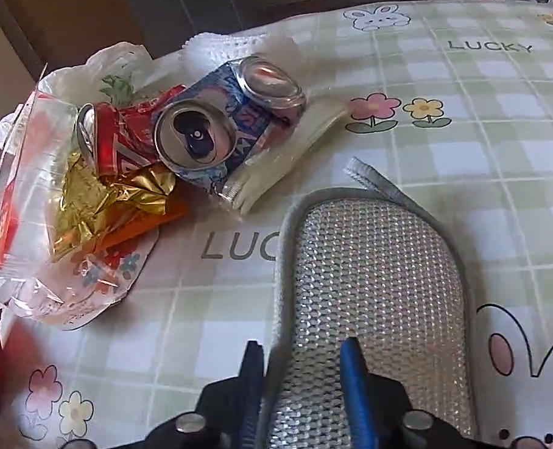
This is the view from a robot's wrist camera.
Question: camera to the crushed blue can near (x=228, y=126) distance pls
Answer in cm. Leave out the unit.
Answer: 24.5

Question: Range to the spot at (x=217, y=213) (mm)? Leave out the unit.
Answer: 247

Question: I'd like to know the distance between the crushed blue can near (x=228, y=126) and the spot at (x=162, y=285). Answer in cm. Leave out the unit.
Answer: 11.1

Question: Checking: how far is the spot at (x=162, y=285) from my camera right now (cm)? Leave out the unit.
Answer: 22.3

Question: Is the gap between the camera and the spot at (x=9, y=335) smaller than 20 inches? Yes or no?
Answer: Yes.

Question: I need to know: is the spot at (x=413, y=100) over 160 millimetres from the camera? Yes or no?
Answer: Yes.

